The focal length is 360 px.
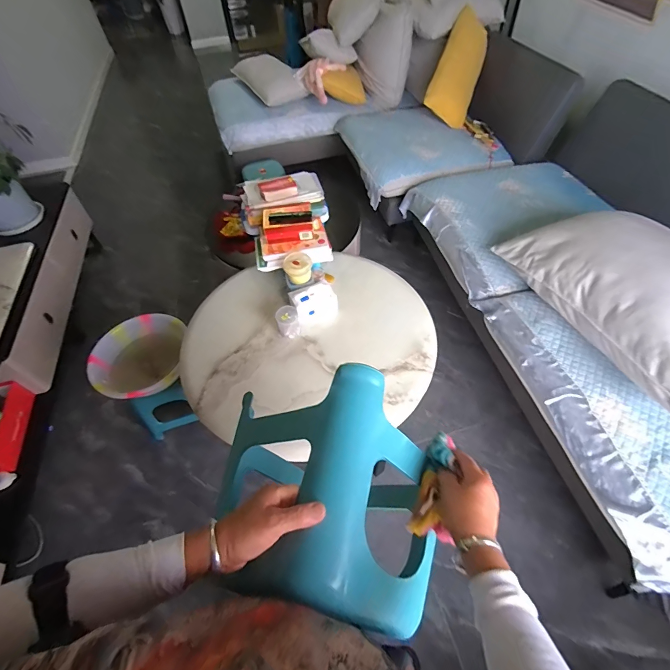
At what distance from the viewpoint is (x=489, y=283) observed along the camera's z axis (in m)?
1.442

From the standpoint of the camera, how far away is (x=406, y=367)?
1151 millimetres

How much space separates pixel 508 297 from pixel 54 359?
2.071 meters

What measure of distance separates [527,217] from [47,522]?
232.4 centimetres

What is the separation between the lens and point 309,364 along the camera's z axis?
3.882 feet

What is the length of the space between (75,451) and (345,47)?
274.1 cm

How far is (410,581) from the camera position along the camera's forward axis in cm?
46.0

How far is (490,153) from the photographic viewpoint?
2.069 meters

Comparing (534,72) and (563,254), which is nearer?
(563,254)

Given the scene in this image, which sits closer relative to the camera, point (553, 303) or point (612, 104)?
point (553, 303)

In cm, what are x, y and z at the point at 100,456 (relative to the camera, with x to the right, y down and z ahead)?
(-98.6, 51.1, 152.3)

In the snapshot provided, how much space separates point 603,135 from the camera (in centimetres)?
198.4

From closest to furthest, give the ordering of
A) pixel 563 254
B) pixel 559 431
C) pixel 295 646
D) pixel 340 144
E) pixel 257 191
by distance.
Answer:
pixel 295 646 → pixel 559 431 → pixel 563 254 → pixel 257 191 → pixel 340 144

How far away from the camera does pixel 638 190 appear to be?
2.019m

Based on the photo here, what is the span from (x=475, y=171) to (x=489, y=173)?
0.078m

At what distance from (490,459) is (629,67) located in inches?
87.24

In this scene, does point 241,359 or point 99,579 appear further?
point 241,359

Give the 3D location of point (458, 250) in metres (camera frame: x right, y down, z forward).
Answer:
(0.538, -0.367, 1.571)

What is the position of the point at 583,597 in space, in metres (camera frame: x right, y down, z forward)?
(0.828, 0.875, 1.205)

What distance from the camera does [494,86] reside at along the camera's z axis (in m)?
2.161

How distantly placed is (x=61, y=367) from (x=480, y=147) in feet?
8.084

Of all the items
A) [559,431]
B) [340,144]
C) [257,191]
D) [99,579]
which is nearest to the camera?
[99,579]

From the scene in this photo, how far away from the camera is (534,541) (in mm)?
1287
